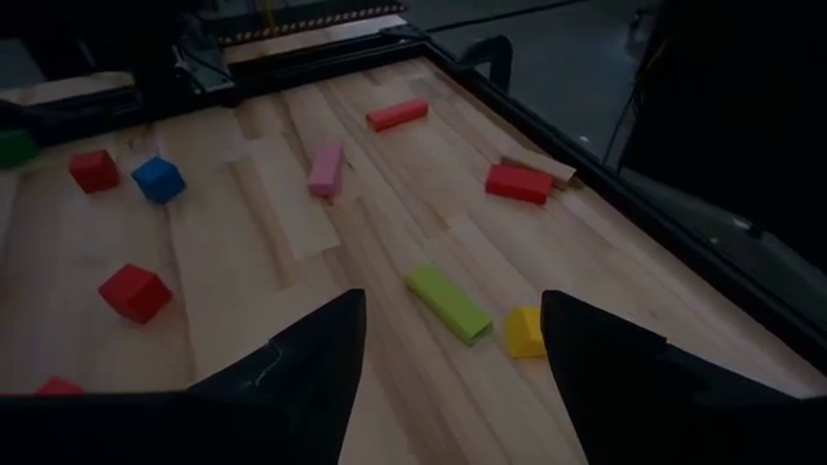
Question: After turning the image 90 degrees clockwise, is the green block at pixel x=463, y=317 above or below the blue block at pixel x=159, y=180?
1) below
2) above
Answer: 1

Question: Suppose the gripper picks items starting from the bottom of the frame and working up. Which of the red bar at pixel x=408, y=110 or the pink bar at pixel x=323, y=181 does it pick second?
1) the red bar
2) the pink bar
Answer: 1

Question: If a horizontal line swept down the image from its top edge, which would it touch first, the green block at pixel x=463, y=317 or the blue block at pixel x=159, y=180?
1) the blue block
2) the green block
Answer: 1

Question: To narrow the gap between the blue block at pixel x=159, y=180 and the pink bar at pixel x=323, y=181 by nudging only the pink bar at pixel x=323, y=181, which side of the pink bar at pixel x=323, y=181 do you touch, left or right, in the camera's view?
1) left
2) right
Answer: 2

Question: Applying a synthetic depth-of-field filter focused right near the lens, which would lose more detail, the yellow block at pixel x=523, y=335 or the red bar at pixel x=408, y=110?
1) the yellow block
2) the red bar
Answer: 2

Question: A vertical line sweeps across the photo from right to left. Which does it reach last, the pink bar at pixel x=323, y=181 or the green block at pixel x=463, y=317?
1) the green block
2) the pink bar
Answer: 2

